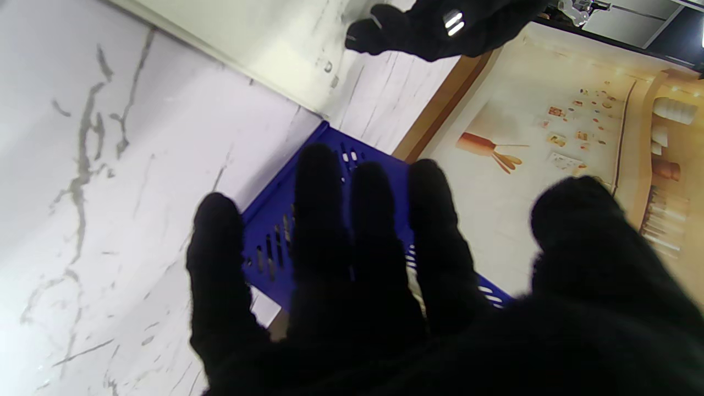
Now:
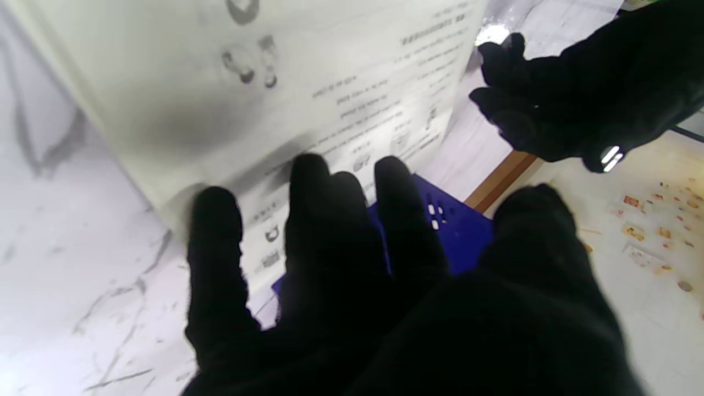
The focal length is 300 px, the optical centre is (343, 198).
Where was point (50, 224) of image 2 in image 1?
out of view
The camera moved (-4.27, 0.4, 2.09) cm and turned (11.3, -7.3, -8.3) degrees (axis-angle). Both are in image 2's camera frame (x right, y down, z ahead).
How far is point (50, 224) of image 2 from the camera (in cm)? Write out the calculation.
Same point in image 1: out of view, so can't triangulate
Estimated depth ≈ 8.0 cm
